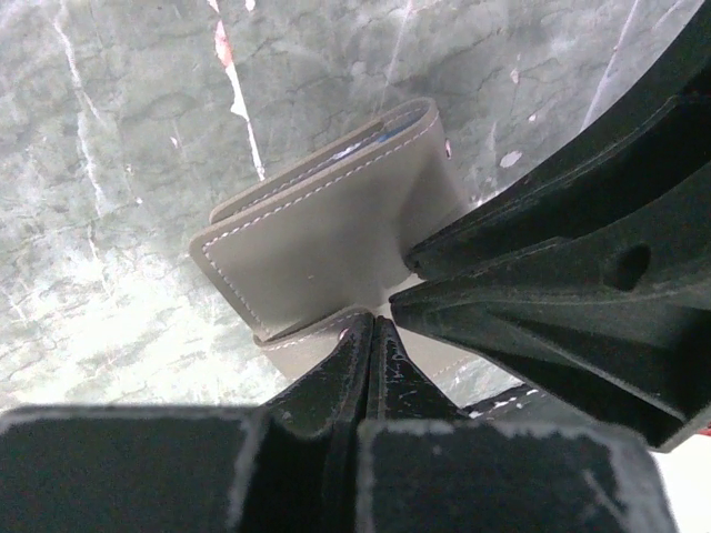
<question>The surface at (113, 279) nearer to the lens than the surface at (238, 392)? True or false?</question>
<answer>true</answer>
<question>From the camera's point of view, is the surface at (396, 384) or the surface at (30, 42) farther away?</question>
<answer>the surface at (30, 42)</answer>
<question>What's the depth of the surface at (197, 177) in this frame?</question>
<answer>5.4 in</answer>
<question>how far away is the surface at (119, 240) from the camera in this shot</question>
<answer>5.5 in</answer>
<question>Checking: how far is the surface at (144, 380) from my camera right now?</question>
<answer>6.7 in</answer>
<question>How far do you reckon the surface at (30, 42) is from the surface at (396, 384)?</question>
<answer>4.2 in</answer>
